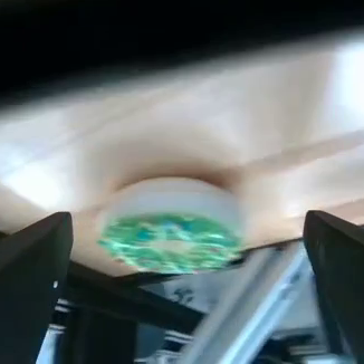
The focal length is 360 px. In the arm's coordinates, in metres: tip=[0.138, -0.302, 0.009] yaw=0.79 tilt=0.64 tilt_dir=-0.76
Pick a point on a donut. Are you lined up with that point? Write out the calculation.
Donut: at (167, 230)
Where the gripper would land if lowered vertically: (190, 201)
Gap right in the image ≈ -0.006 m
Gap up in the image ≈ -0.013 m
Image right, in the arm's axes = (cos(yaw), sin(yaw)) = (cos(0.79), sin(0.79)) = (0.704, 0.710)
Image up, in the arm's axes = (-sin(yaw), cos(yaw)) = (-0.710, 0.704)
Move = gap right × image right + gap up × image up = -0.006 × (0.704, 0.710) + (-0.013) × (-0.710, 0.704) = (0.005, -0.013) m
New position = tip + move = (0.138, -0.302) + (0.005, -0.013) = (0.143, -0.315) m
Distance to move = √(0.005² + (-0.013)²) = 0.014 m
Lined up (within 0.02 m)? 0.014 < 0.02, so yes
